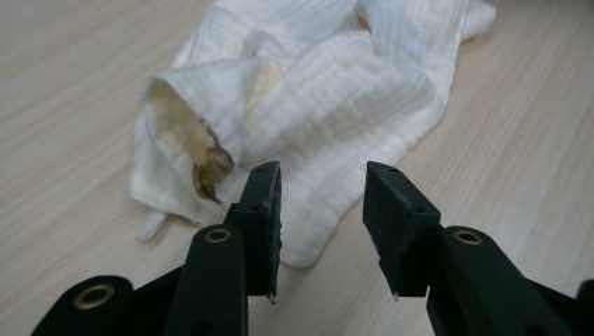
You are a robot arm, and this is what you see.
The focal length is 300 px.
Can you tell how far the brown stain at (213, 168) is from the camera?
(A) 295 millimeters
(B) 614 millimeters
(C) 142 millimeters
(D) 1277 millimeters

(C)

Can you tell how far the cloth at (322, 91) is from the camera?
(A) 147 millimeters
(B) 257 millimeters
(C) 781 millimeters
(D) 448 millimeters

(A)

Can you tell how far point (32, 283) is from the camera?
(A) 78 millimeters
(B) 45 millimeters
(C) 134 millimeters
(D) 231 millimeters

(C)

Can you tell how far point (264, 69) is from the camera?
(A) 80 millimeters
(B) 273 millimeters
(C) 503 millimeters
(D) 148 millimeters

(D)

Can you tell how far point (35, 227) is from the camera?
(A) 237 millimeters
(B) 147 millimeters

(B)

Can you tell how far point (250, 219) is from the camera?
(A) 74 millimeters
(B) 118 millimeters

(A)

